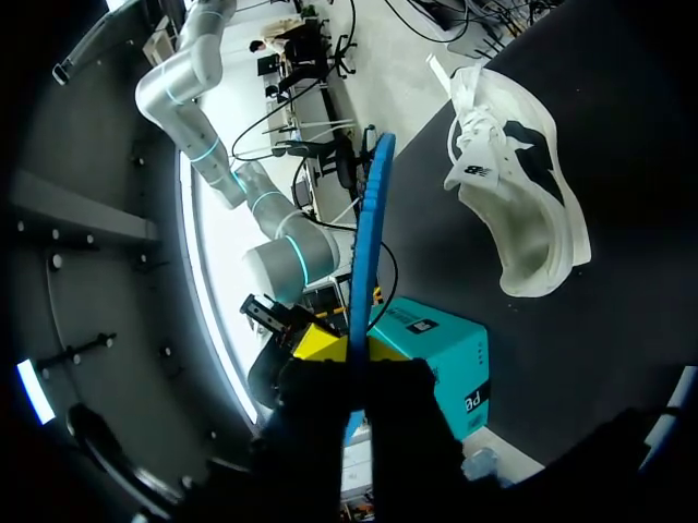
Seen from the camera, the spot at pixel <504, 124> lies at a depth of 16.9 cm.
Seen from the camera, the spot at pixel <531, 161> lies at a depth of 15.4 cm.
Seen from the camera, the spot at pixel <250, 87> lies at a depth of 280.3 cm.
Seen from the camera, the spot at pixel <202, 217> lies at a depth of 276.9 cm.
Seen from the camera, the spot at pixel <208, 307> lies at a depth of 257.9 cm.
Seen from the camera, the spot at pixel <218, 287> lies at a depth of 285.4 cm.
